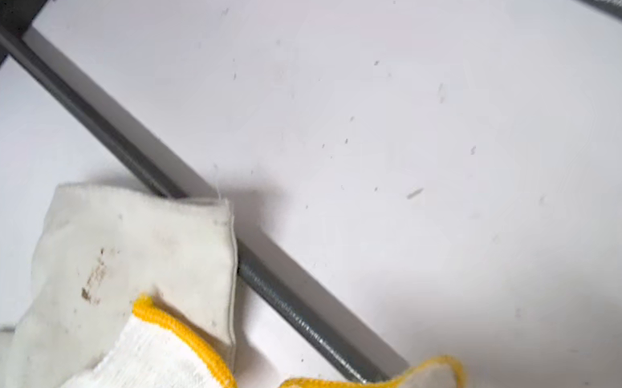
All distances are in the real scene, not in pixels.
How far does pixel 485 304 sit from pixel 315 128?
12.1 centimetres

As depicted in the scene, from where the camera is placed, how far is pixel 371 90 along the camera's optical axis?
0.286 metres

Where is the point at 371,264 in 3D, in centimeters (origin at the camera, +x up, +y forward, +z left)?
(-3.3, 25.5, -2.9)

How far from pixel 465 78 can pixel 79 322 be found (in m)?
0.231

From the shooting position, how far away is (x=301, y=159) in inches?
11.31

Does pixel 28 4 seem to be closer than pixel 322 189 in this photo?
No

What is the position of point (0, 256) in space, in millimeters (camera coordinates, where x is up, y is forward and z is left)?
(-39, 339, 196)

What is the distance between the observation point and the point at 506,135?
0.255m

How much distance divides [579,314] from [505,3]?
0.144 metres

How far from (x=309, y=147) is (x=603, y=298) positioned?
152 millimetres

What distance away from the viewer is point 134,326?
274 mm

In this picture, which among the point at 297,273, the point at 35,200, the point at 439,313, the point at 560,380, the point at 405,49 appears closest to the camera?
the point at 560,380

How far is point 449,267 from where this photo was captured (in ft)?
0.795

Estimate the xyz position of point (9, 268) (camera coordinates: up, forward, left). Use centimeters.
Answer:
(-4.5, 33.3, 18.7)

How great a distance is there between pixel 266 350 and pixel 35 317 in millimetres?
131

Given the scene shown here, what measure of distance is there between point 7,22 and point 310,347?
298 mm

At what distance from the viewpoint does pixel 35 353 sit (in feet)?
0.932

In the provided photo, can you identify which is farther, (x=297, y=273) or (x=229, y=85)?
(x=229, y=85)

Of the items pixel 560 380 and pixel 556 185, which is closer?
pixel 560 380

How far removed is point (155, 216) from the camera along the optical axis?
27.2 cm

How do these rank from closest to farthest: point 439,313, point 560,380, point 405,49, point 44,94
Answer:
point 560,380, point 439,313, point 405,49, point 44,94

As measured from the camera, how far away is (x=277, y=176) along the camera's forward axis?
289 mm

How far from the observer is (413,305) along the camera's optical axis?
0.242m
